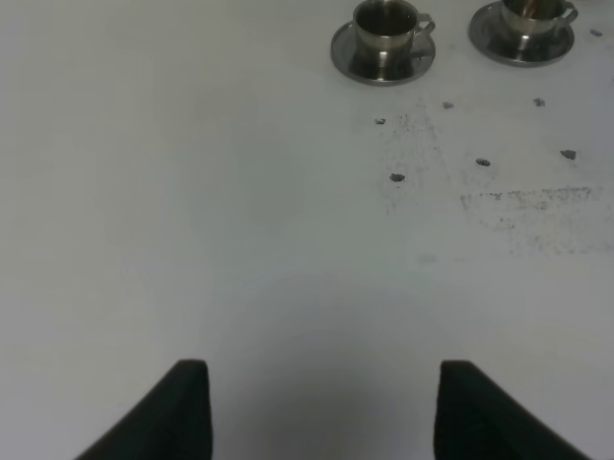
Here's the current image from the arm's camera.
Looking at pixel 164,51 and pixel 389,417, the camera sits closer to pixel 389,417.
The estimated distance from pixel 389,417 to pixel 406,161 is twenty-one centimetres.
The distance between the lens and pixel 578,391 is thirty-six centimetres.
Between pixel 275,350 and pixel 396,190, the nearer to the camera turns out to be pixel 275,350.
